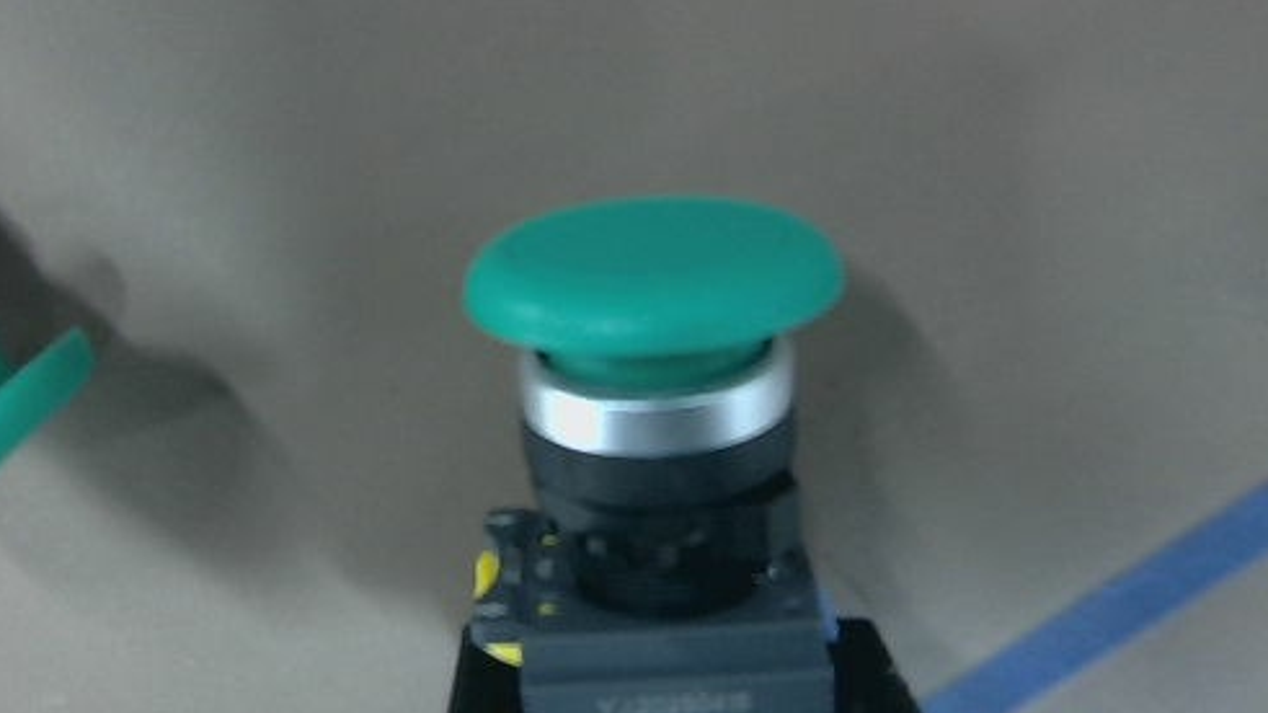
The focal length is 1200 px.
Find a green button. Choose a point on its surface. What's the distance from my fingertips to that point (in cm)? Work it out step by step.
Where the fingertips would meet: pixel (665, 692), depth ≈ 16.0 cm
Green button: pixel (644, 295), depth ≈ 11.8 cm
Ahead = object depth − fingertip depth = 11.8 − 16.0 = -4.2 cm
Right of the fingertips ≈ -0.5 cm
Down from the fingertips ≈ -5.4 cm
Straight-line distance = √(ahead² + right² + down²) = √((-4.2)² + (-0.5)² + (-5.4)²) = 6.9 cm
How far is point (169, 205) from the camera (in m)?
0.144
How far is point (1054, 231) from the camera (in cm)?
14.8
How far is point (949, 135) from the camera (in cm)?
14.5
